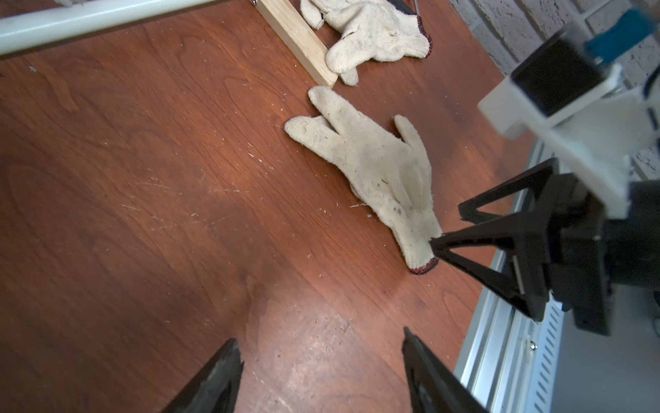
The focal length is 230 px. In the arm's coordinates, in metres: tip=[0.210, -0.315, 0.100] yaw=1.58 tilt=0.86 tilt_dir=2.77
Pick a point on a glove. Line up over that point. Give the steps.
Glove: pixel (383, 164)
Spot straight below the gripper: (277, 322)
Error right in the picture: about 0.098 m
Error up in the picture: about 0.138 m
Picture right, in the arm's axes = (cos(yaw), sin(yaw)) = (cos(1.58), sin(1.58)) = (-0.009, 1.000)
Picture up, in the arm's axes = (-sin(yaw), cos(yaw)) = (-1.000, -0.009)
Move = error right * picture right + error up * picture up = 0.098 * (-0.009, 1.000) + 0.138 * (-1.000, -0.009) = (-0.139, 0.097) m
Target = tip + move = (0.210, -0.315) + (-0.139, 0.097) = (0.071, -0.218) m
Distance to move = sqrt((-0.139)^2 + 0.097^2) = 0.169 m
Lined up before moving (within 0.02 m)? 0.169 >= 0.02, so no
